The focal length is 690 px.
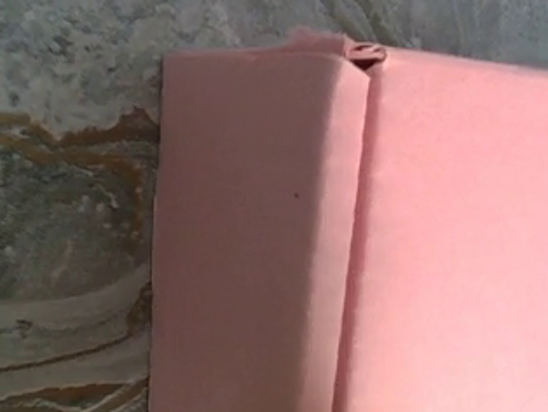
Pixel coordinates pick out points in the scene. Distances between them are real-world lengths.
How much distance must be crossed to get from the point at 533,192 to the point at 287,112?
0.045 metres

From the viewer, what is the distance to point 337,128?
8.0 centimetres

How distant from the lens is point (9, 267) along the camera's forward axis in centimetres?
9.0

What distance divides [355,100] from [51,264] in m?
0.048

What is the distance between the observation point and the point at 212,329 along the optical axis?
0.096 meters

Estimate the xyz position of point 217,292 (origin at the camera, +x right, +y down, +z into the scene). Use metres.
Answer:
(-0.008, 0.012, 0.095)

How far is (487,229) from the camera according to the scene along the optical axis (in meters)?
0.100

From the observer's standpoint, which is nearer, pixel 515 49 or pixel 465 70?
pixel 465 70

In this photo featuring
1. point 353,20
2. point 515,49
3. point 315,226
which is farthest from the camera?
point 515,49

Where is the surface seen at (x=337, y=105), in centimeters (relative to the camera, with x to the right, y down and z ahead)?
(0.7, -1.1, 8.0)

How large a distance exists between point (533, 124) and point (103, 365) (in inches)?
2.96

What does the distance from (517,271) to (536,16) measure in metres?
0.134

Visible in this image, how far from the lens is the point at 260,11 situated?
12.0cm

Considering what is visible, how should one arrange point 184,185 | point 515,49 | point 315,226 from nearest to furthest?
point 315,226, point 184,185, point 515,49

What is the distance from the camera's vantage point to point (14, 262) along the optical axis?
91 millimetres

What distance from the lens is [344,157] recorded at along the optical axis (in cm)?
8.1

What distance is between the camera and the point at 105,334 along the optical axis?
0.343 ft

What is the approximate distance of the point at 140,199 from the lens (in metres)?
0.106

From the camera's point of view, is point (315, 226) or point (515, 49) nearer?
point (315, 226)

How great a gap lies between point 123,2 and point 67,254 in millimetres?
36

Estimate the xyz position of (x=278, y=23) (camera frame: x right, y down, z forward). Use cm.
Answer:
(0.1, -3.2, 12.4)

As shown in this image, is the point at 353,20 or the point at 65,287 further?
the point at 353,20

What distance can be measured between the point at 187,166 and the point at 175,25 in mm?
23
